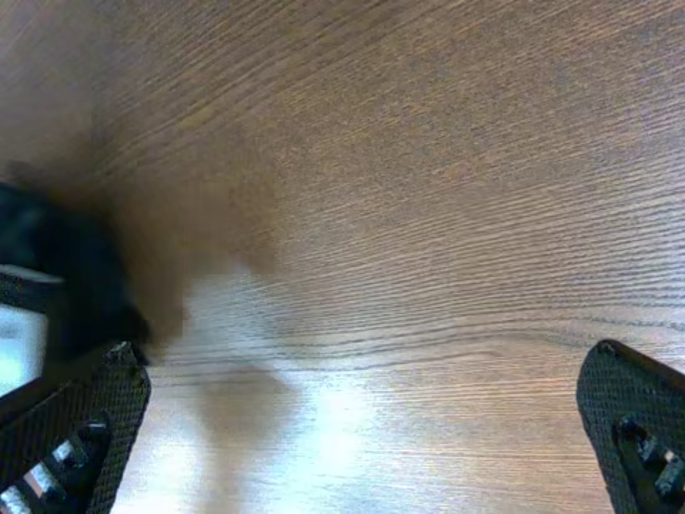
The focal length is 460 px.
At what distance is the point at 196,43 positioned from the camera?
0.250m

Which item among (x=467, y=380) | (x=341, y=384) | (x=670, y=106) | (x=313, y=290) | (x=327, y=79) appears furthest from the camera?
(x=341, y=384)

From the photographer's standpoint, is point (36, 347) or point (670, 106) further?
point (36, 347)

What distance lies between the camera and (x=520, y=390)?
25.2 cm

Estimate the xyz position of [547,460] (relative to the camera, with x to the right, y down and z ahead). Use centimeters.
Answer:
(12.0, 11.9, 26.5)

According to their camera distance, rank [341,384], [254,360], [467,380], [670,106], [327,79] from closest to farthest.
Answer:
[670,106] < [327,79] < [467,380] < [341,384] < [254,360]

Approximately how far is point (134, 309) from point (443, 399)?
0.255 meters

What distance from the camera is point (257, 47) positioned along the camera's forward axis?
0.235 meters

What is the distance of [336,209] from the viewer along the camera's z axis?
0.256 metres

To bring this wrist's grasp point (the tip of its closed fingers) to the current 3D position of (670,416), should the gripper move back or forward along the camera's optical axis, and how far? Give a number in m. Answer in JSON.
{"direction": "back", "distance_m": 0.027}

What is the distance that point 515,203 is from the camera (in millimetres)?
211

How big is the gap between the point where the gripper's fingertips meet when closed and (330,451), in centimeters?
27.9

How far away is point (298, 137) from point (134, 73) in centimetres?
11.4

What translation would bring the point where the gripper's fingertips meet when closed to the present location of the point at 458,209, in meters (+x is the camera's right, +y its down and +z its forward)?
(0.053, -0.058, 0.129)

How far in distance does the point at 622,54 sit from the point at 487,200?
78 millimetres

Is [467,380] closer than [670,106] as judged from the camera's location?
No

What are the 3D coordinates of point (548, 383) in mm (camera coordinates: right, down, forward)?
(111, 68, 243)

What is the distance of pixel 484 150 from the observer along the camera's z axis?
207mm

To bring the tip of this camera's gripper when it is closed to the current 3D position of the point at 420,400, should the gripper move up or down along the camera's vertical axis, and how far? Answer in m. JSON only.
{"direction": "down", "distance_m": 0.055}

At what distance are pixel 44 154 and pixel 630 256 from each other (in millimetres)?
384

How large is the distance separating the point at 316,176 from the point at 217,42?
86 mm

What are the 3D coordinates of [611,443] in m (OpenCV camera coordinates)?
(0.050, 0.035, 0.084)

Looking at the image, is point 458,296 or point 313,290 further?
point 313,290

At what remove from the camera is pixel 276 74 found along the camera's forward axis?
0.237 meters

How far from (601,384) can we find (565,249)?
0.449 ft

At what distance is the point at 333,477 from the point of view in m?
0.363

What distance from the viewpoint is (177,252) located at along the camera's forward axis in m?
0.329
